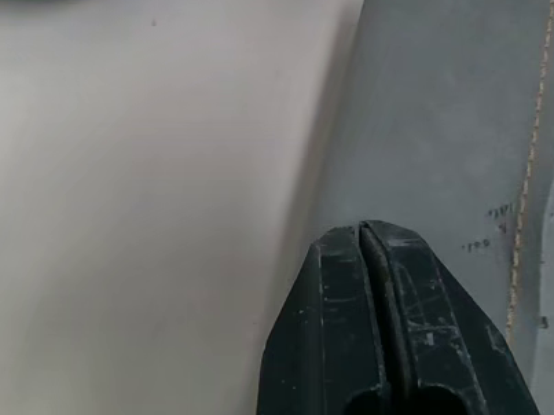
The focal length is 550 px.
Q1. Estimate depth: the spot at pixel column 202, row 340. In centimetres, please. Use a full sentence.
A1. Along the camera's viewing axis, the spot at pixel column 202, row 340 is 13.5 centimetres out.

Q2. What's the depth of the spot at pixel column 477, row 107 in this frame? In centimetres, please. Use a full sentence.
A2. The spot at pixel column 477, row 107 lies at roughly 10.2 centimetres from the camera.

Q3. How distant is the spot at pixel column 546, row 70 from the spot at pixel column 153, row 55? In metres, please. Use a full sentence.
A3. The actual distance between the spot at pixel column 153, row 55 and the spot at pixel column 546, row 70 is close to 0.117 metres.

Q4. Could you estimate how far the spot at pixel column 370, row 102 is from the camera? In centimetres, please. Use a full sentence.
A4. From the viewpoint of this photo, the spot at pixel column 370, row 102 is 11.5 centimetres away.

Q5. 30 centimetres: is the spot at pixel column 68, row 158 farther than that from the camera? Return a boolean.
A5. false

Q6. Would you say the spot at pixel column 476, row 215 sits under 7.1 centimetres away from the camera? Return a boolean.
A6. false

